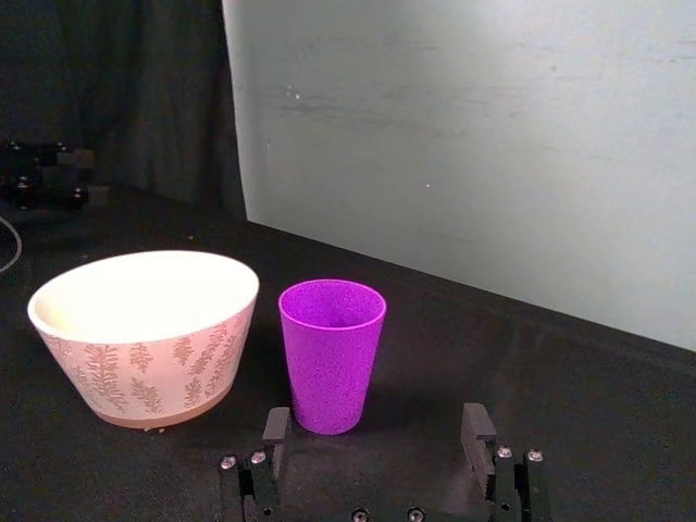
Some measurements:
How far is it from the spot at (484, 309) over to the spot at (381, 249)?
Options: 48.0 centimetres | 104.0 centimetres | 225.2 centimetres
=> 48.0 centimetres
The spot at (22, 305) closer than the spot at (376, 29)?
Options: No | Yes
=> Yes
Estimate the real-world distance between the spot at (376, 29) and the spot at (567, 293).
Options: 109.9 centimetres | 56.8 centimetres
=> 56.8 centimetres
